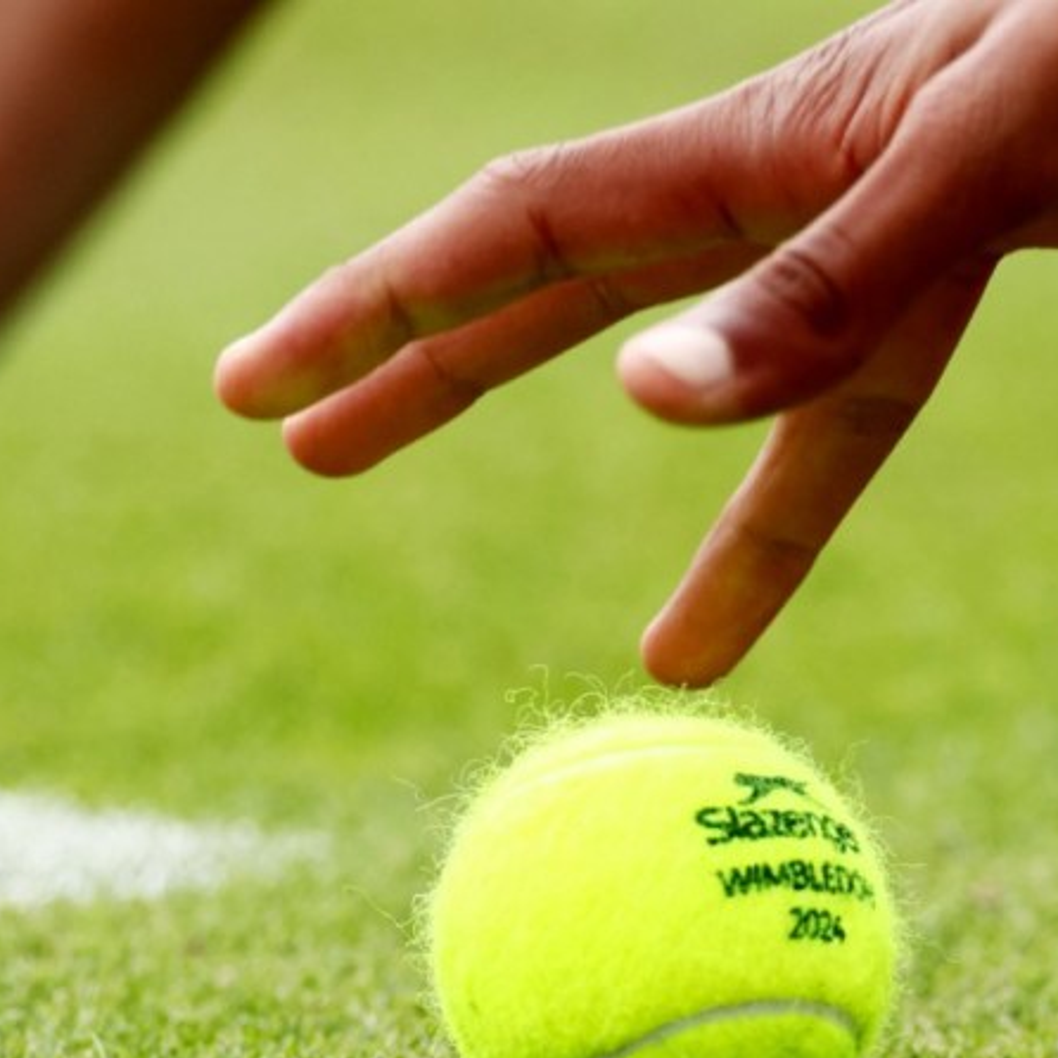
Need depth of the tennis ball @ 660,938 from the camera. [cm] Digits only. 55.4
